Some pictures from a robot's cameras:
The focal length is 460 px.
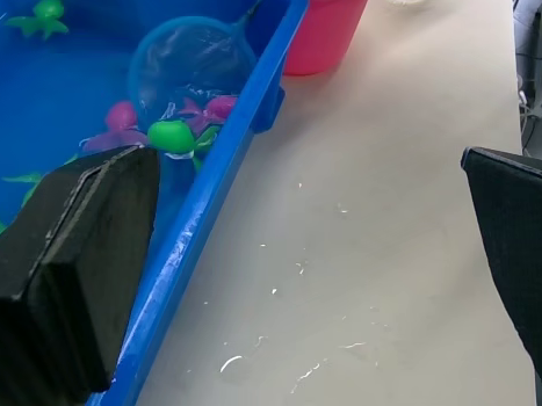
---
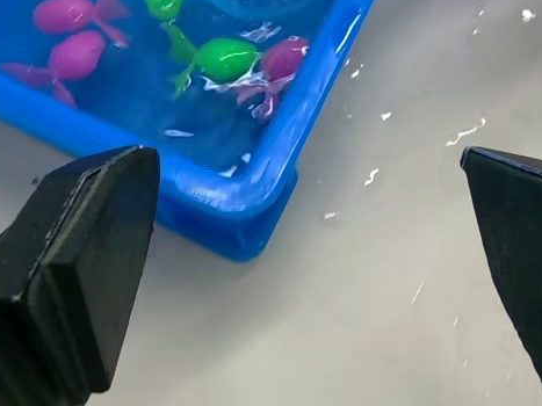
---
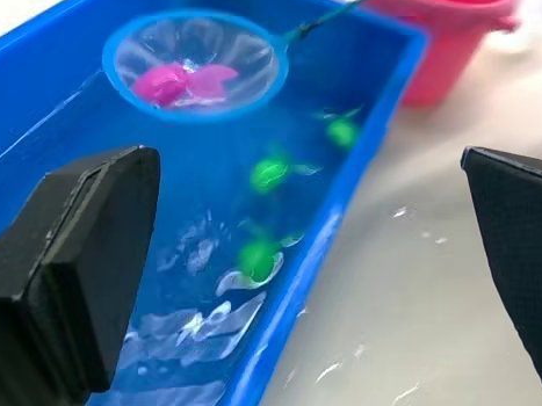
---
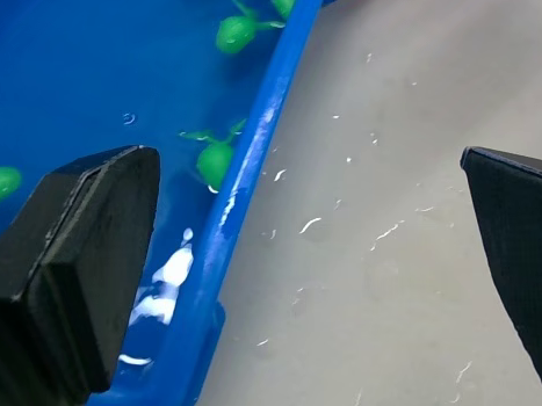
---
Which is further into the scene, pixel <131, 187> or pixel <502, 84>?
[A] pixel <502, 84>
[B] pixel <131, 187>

A

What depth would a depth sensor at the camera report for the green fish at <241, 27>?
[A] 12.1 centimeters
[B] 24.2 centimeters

B

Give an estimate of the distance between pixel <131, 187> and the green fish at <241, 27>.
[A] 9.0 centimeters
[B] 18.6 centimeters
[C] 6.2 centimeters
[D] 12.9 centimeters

B

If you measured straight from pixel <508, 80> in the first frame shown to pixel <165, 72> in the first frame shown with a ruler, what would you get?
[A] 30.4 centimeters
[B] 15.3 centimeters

A

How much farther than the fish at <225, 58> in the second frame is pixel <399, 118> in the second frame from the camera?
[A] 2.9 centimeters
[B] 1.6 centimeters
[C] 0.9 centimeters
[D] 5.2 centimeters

A

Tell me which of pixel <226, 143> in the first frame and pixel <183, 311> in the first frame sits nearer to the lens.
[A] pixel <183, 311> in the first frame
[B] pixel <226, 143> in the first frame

B

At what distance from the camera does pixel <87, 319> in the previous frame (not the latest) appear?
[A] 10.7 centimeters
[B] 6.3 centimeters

B

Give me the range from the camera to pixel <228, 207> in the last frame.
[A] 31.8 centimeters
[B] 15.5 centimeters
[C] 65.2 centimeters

B

